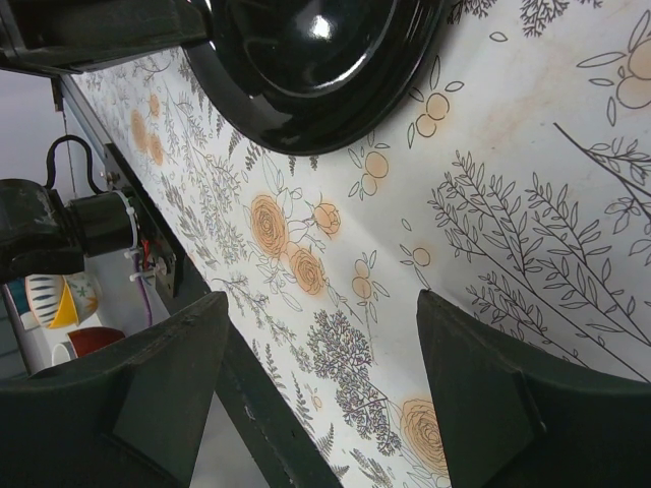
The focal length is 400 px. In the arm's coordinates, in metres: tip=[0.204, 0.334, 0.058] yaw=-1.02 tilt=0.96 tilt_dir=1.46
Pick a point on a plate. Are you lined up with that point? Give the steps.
Plate: at (303, 75)
Going straight down, the gripper lands at: (397, 270)
Gap right in the picture: about -0.048 m
Gap up in the picture: about 0.081 m
Picture right, in the arm's axes = (cos(yaw), sin(yaw)) = (cos(-1.02), sin(-1.02)) = (0.523, -0.852)
Picture up, in the arm's axes = (-sin(yaw), cos(yaw)) = (0.852, 0.523)
Move = gap right * picture right + gap up * picture up = -0.048 * (0.523, -0.852) + 0.081 * (0.852, 0.523) = (0.044, 0.083) m
New position = tip + move = (0.204, 0.334) + (0.044, 0.083) = (0.248, 0.417) m
Length of the move = sqrt(0.044^2 + 0.083^2) = 0.094 m
Lined up (within 0.02 m)? 0.094 >= 0.02, so no
